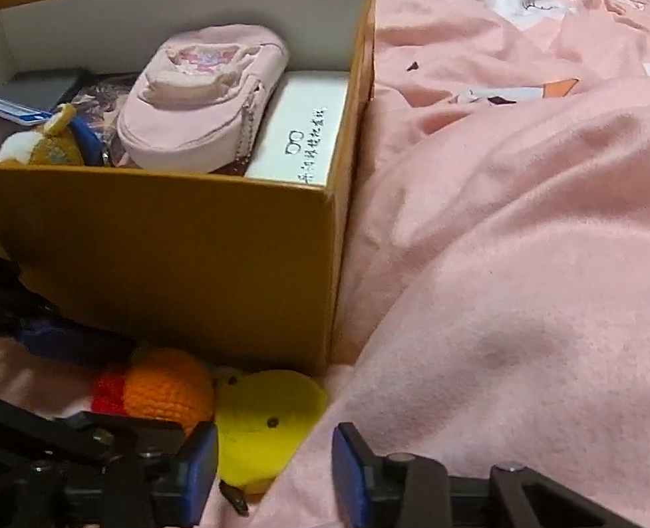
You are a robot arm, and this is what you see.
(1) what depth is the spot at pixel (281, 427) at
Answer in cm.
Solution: 19.3 cm.
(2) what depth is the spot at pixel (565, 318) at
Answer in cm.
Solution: 12.4 cm.
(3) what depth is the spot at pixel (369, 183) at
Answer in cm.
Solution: 24.1 cm.
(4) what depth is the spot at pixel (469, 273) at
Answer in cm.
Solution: 16.3 cm.
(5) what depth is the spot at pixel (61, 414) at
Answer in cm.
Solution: 19.4 cm.
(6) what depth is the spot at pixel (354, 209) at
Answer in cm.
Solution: 23.1 cm.
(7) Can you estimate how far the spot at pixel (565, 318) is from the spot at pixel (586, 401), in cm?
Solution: 2.7 cm.
